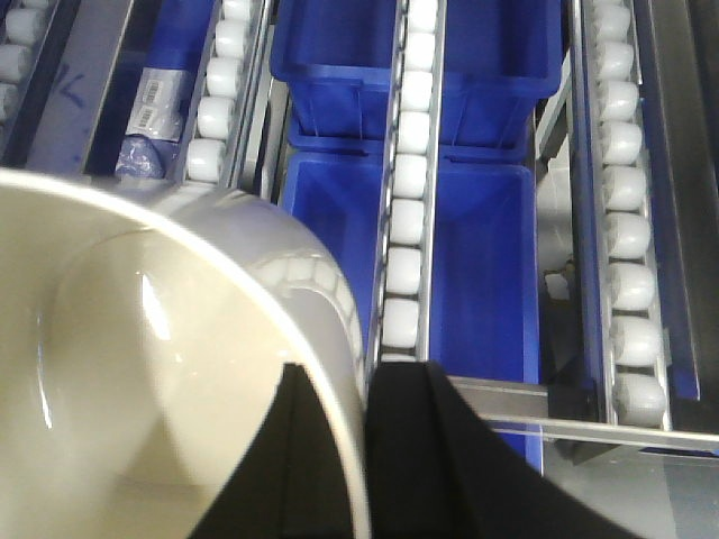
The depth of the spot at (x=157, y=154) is 95.2 cm.
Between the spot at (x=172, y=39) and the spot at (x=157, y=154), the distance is 20.6 cm.
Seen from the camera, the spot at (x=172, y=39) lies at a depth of 97.9 cm.
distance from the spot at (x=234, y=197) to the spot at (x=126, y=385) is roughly 7.8 cm
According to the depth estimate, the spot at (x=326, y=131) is 79.4 cm from the camera.
